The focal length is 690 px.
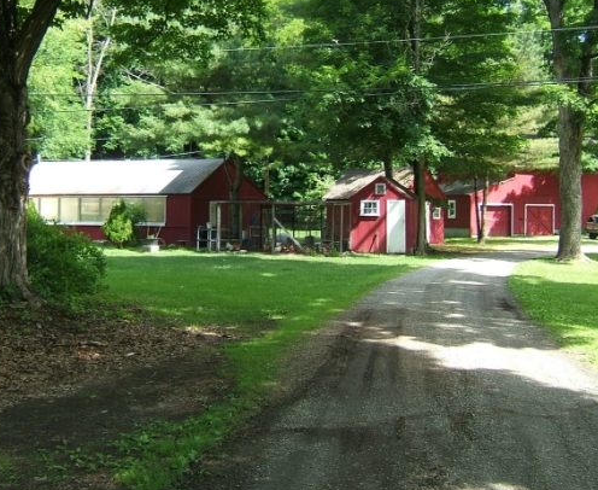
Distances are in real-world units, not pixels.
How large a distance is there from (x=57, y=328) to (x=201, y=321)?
8.35 ft

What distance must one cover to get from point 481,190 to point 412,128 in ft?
79.0

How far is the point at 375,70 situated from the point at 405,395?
66.7ft

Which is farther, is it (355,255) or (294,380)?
(355,255)

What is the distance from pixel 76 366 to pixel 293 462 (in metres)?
3.79

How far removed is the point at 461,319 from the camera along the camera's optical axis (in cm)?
1213

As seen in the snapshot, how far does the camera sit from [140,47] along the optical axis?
519 inches

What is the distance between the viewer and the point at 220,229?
30998 millimetres

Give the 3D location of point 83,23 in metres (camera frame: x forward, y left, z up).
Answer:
(40.79, 12.95, 13.32)

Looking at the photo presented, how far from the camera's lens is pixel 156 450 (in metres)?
5.18

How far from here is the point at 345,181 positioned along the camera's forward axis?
3454cm

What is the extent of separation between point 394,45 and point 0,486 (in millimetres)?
25264

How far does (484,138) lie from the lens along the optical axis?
3058cm

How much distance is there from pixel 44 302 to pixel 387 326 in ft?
17.4

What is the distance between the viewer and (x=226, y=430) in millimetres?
5775

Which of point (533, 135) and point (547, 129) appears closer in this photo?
point (547, 129)

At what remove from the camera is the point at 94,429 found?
18.6ft

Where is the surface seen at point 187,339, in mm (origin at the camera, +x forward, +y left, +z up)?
(9711, 1565, -1326)

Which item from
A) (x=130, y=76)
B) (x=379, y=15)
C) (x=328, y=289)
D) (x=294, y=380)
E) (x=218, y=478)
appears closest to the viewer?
(x=218, y=478)

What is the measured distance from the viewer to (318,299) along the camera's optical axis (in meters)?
14.3

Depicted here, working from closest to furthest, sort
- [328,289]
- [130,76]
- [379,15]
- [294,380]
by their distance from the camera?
[294,380], [328,289], [379,15], [130,76]

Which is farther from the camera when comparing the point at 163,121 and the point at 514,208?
the point at 514,208

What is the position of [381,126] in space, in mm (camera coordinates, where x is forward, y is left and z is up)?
(26128, -3097, 4467)
